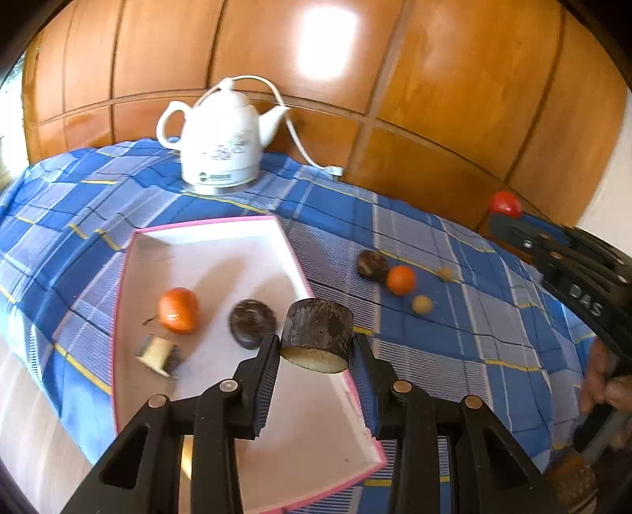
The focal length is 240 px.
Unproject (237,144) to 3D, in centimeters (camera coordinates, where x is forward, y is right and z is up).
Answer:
(32.9, -12.0, 20.6)

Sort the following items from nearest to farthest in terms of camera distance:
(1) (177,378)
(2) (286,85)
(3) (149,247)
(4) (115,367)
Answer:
(4) (115,367) → (1) (177,378) → (3) (149,247) → (2) (286,85)

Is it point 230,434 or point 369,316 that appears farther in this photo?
point 369,316

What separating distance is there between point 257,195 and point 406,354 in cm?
33.0

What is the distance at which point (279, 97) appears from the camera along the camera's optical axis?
14.57 inches

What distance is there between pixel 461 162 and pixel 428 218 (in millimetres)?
168

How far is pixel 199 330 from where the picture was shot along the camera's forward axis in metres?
0.207

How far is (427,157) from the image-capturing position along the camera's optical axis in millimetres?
462

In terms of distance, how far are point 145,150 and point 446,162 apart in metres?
0.760

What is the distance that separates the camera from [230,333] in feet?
0.700

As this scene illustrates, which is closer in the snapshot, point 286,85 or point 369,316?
point 369,316

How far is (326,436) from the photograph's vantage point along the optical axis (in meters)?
0.167

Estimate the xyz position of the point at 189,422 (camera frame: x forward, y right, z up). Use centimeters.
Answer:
(6.2, -4.1, -4.9)

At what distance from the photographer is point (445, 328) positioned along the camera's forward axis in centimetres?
29.1

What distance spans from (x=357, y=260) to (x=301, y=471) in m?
0.251

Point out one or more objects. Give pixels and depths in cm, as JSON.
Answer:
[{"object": "sugarcane chunk", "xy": [318, 333], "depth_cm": 10.8}, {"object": "tray", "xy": [222, 241], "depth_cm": 29.1}]

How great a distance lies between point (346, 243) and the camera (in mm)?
357

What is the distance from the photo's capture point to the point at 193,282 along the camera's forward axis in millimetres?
242
